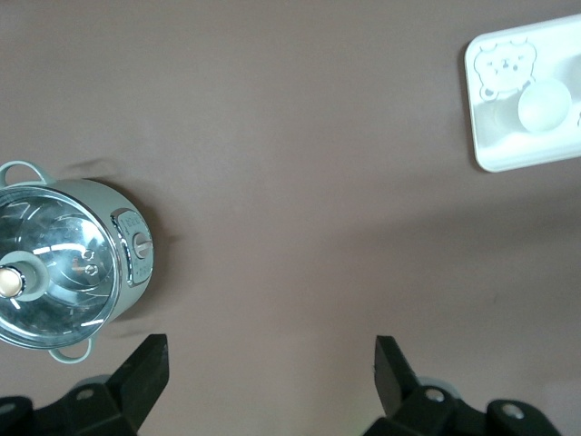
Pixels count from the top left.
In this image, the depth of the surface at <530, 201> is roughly 0.611 m.
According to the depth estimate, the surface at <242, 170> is 0.608 m from the camera.
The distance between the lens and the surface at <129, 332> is 0.656 m.
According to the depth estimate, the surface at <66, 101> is 0.593 m from the camera.
